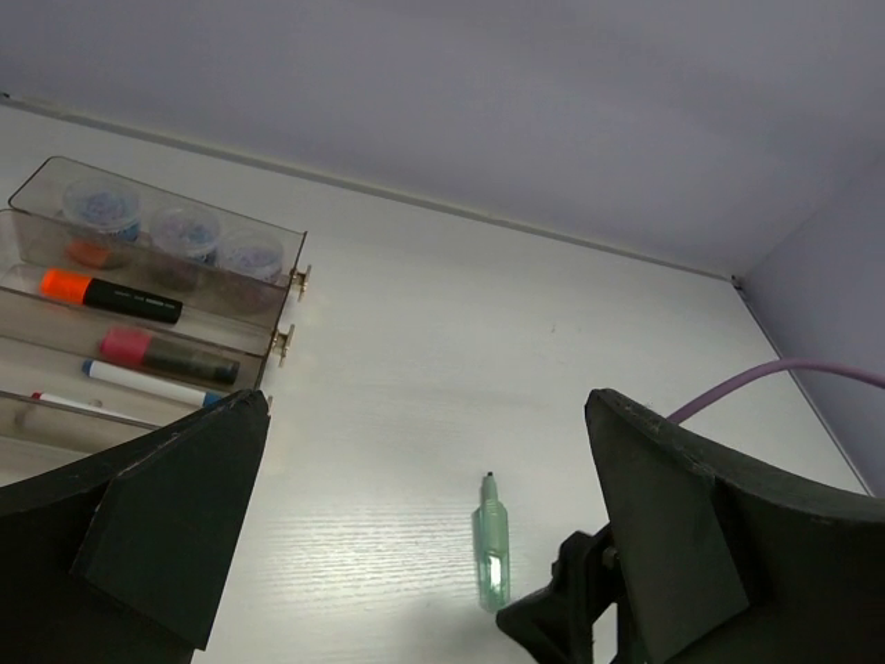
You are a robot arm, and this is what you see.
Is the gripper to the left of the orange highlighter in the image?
No.
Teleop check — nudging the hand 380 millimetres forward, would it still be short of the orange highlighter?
No.
